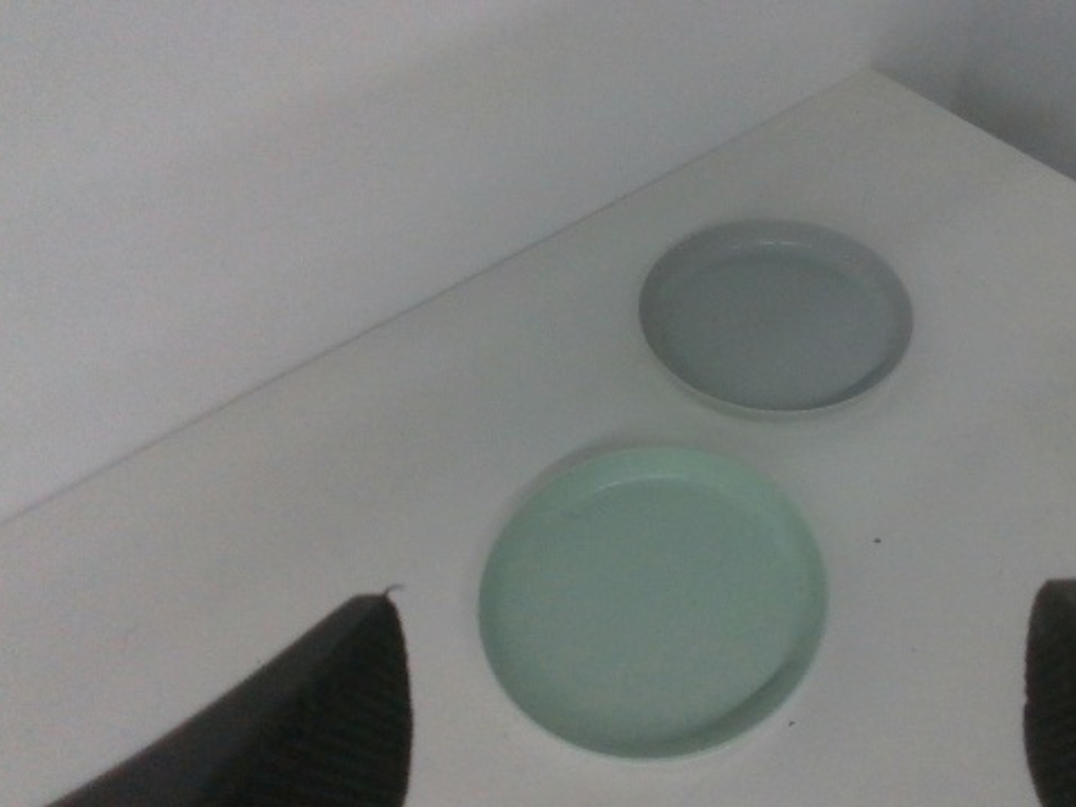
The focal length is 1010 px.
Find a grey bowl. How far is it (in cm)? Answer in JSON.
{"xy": [774, 312], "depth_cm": 72.8}
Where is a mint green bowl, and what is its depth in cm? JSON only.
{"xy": [648, 597], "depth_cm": 57.1}
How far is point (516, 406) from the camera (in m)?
0.678
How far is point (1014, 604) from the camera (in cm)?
56.7
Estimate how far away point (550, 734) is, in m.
0.504
